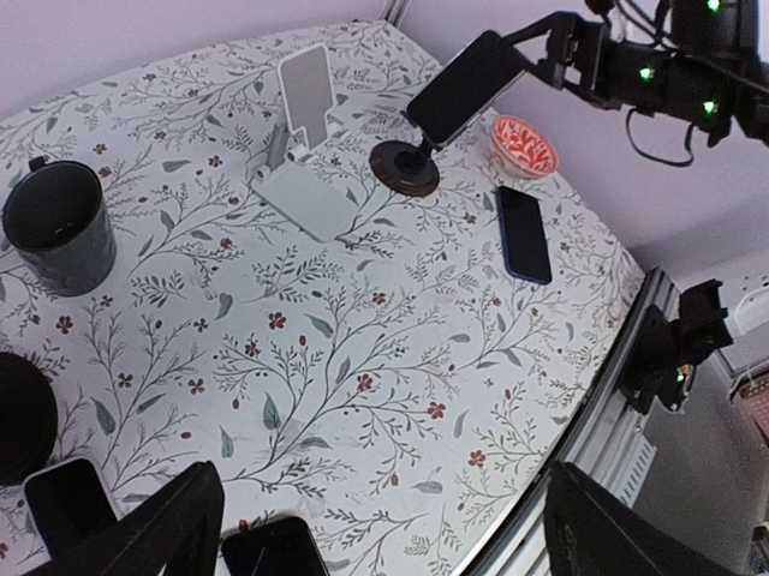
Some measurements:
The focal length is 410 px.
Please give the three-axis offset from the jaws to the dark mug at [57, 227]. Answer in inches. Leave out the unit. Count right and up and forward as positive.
-11.8, 0.3, 8.8

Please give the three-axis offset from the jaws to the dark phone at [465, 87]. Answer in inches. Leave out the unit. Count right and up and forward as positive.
3.6, 4.2, 16.0

